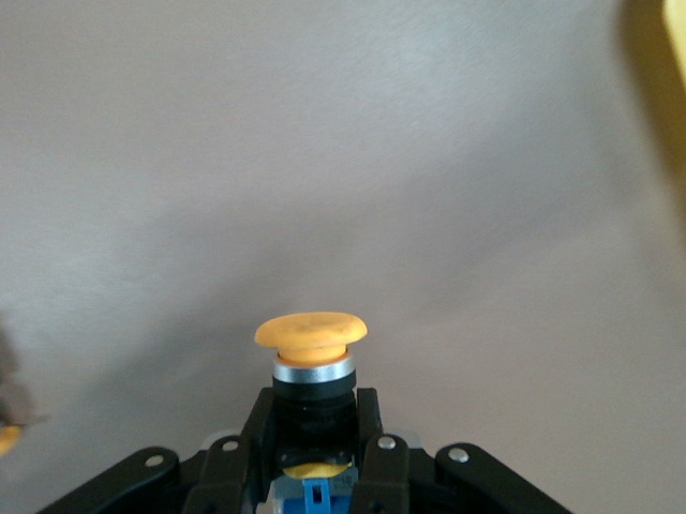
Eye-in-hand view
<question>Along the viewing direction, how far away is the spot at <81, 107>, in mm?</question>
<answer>approximately 235 millimeters</answer>
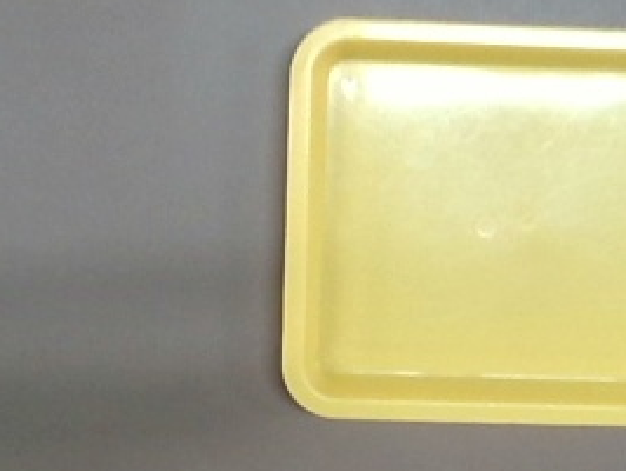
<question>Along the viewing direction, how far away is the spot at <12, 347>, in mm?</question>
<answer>approximately 635 millimeters</answer>
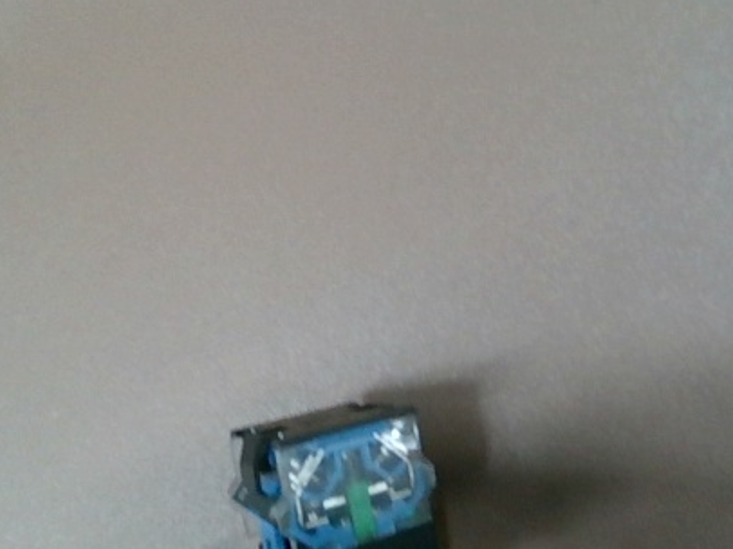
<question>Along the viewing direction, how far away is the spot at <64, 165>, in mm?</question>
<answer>approximately 217 millimeters</answer>
